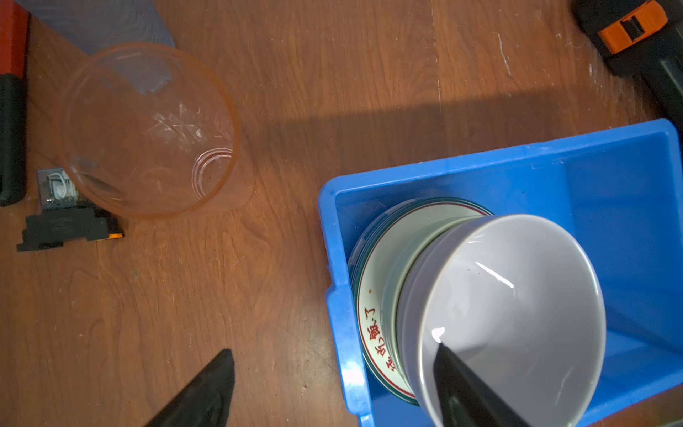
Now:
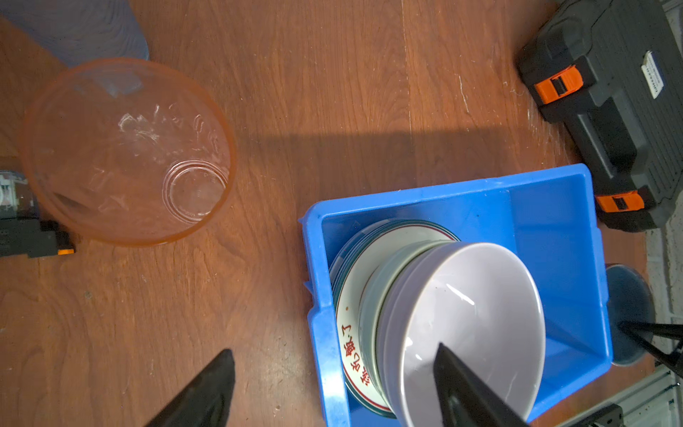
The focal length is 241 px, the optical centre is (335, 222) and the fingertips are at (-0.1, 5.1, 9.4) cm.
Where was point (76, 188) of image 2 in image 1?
[103, 169]
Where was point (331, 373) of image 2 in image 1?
[349, 357]
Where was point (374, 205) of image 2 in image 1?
[391, 180]
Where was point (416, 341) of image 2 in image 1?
[447, 328]
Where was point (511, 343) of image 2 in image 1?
[561, 332]
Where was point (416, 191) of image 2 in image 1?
[440, 163]
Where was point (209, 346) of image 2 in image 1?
[239, 324]
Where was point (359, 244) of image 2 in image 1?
[381, 224]
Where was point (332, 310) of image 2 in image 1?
[349, 289]
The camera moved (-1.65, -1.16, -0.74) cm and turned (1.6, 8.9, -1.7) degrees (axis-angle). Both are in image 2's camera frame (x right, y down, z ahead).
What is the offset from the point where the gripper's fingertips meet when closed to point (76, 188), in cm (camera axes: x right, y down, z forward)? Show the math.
Same point in image 1: (103, 169)
Lens distortion: small
Without the rotation = (103, 169) rotated by (-1.6, -8.9, 1.7) degrees = (22, 158)
Shift in x = 22 - 76 = -54 px
Pixels from centre = 22 - 335 = -313 px
Depth = (focal length * move right - pixels from centre * move ahead) / shift = (241 * (-1.65) - (-313) * (-0.74)) / (-54) = (-397.65 - 231.62) / (-54) = -629.27 / (-54) = 11.7 cm
Right of the camera = (x - centre x) * depth / focal length = (76 - 335) * 11.7 / 241 = -12.6 cm
Down from the camera = (y - centre y) * depth / focal length = (188 - 222) * 11.7 / 241 = -1.7 cm
From the fingertips = (right, down, depth) - fingertips = (-12.6, -1.7, 11.7) - (-0.1, 5.1, 9.4) = (-12.5, -6.8, 2.3) cm
Is that point where the fingertips would close? no
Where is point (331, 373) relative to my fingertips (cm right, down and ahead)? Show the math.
Same point in image 1: (349, 357)
Lens distortion: small
Without the rotation = (349, 357) rotated by (-1.6, -8.9, 1.7) degrees = (307, 366)
Shift in x = 307 - 331 = -24 px
Pixels from centre = 307 - 335 = -28 px
Depth = (focal length * move right - pixels from centre * move ahead) / shift = (241 * (-1.65) - (-28) * (-0.74)) / (-24) = (-397.65 - 20.72) / (-24) = -418.37 / (-24) = 17.4 cm
Right of the camera ≈ -0.3 cm
Down from the camera ≈ 10.2 cm
From the fingertips = (right, down, depth) - fingertips = (-0.3, 10.2, 17.4) - (-0.1, 5.1, 9.4) = (-0.2, 5.1, 8.0) cm
Is that point where the fingertips would close? no
